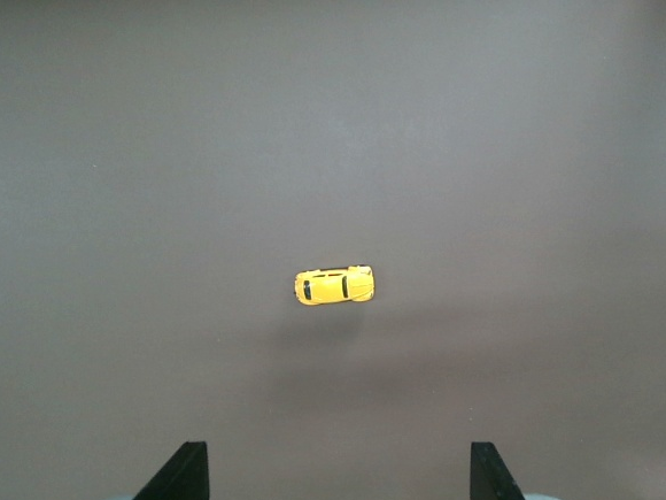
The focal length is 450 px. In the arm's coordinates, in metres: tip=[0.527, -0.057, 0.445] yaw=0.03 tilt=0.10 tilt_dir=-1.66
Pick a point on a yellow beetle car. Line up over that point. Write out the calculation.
Yellow beetle car: at (335, 286)
Spot straight below the gripper: (364, 267)
Offset right in the image ~ -0.038 m
Offset up in the image ~ -0.022 m
Image right, in the arm's axes = (cos(yaw), sin(yaw)) = (cos(0.03), sin(0.03)) = (1.000, 0.030)
Image up, in the arm's axes = (-sin(yaw), cos(yaw)) = (-0.030, 1.000)
Move = offset right * image right + offset up * image up = -0.038 * (1.000, 0.030) + (-0.022) * (-0.030, 1.000) = (-0.037, -0.023) m
Target = tip + move = (0.527, -0.057) + (-0.037, -0.023) = (0.490, -0.080) m
Length of the move = sqrt((-0.037)**2 + (-0.023)**2) = 0.044 m
Already lined up (within 0.02 m)? 0.044 >= 0.02, so no
